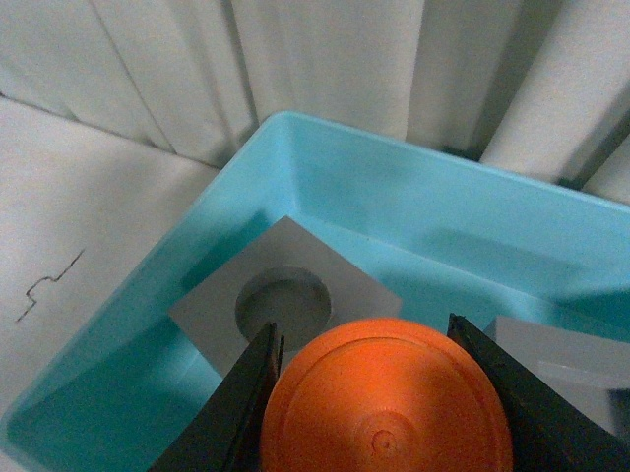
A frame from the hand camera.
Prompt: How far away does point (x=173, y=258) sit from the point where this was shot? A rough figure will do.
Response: 22 centimetres

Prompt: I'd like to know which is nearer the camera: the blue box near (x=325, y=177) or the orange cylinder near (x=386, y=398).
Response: the orange cylinder

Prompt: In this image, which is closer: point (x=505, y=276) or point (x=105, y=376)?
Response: point (x=105, y=376)

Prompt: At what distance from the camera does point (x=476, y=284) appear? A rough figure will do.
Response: 30 centimetres

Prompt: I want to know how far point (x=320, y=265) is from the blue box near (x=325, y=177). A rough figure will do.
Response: 10 centimetres

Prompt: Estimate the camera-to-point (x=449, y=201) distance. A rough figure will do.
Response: 26 centimetres

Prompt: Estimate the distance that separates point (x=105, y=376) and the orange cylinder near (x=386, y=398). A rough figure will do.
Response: 18 centimetres

